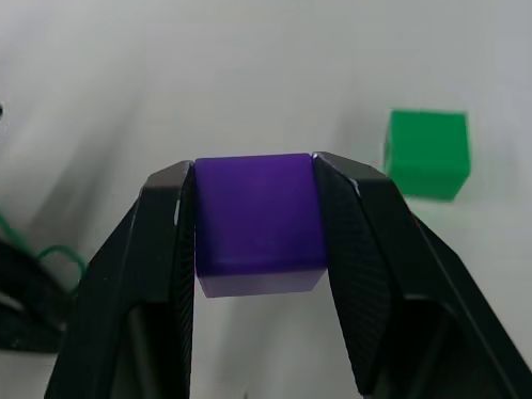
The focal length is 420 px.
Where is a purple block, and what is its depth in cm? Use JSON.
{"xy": [259, 222], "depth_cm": 9.0}
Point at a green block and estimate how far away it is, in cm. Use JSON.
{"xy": [426, 156], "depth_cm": 16.5}
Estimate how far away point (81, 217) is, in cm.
20.9
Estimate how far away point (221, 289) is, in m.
0.098
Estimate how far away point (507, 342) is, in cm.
5.7
